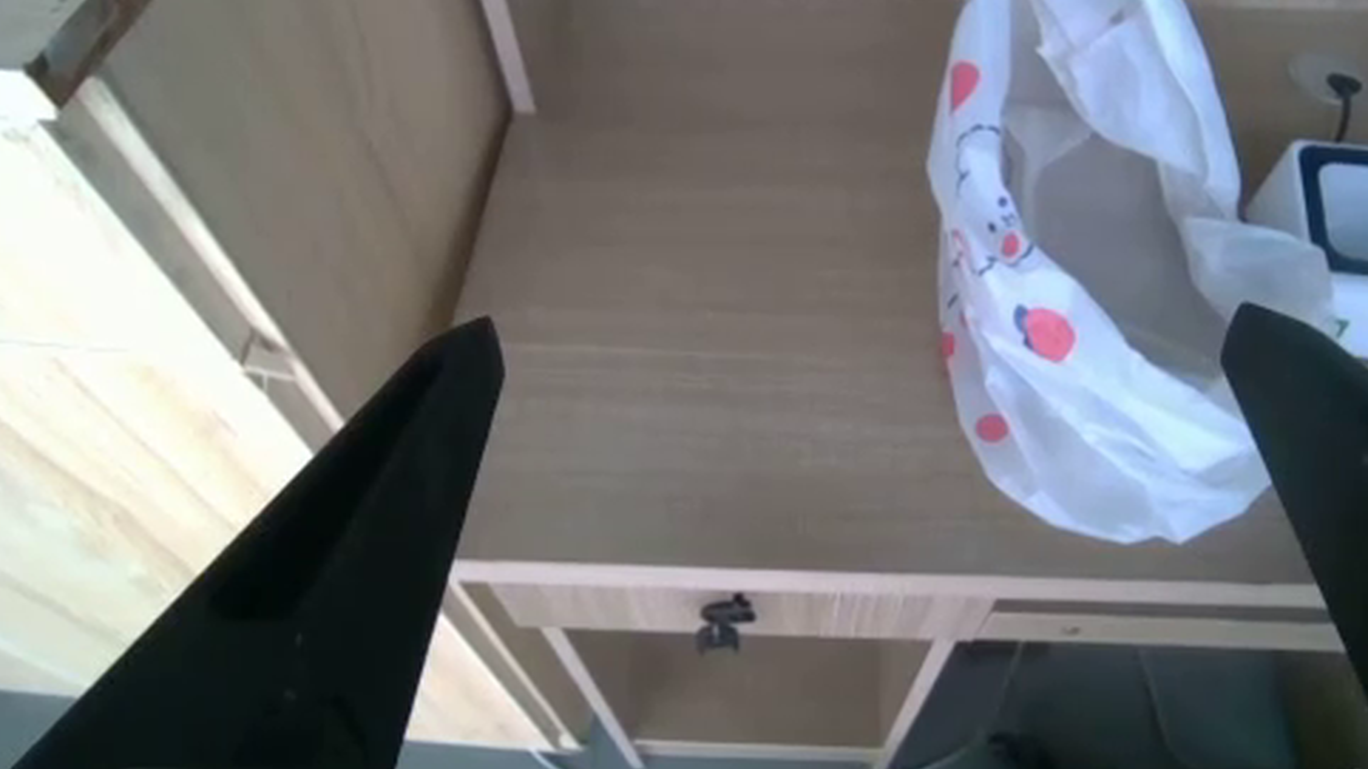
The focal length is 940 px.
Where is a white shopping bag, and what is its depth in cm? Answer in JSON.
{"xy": [1085, 168], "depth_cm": 61.1}
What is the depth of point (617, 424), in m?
0.51
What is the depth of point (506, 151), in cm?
62.6
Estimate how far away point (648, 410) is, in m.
0.52
